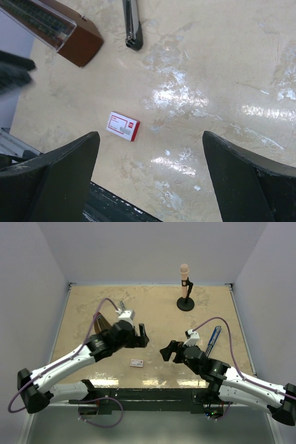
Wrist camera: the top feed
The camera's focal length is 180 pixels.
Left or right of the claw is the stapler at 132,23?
left
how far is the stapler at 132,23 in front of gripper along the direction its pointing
280 millimetres
